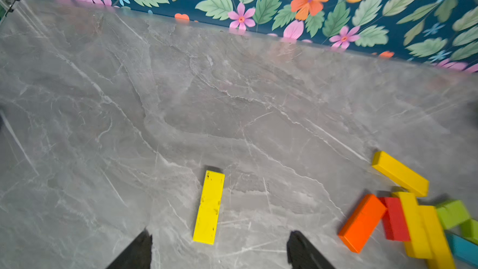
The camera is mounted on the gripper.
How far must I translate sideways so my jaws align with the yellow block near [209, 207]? Left 2.1 centimeters.
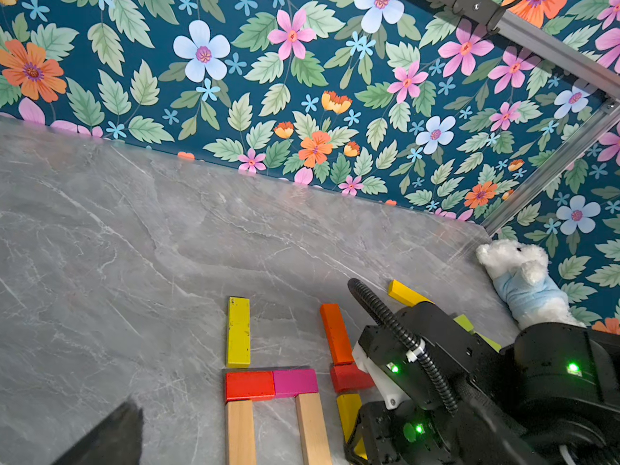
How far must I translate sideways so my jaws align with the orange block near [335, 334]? Right 4.6 centimeters.
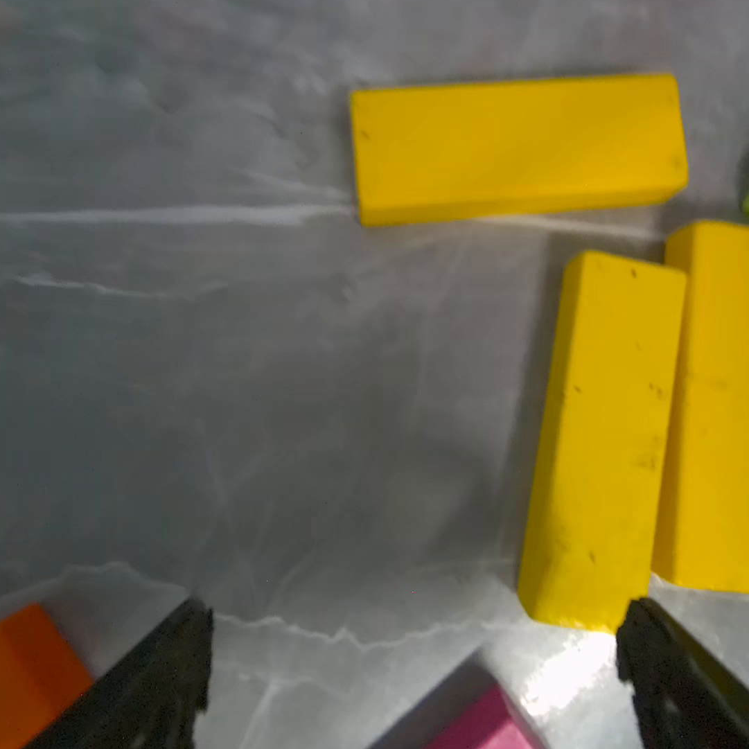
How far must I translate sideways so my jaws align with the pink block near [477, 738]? Right 1.2 centimeters.
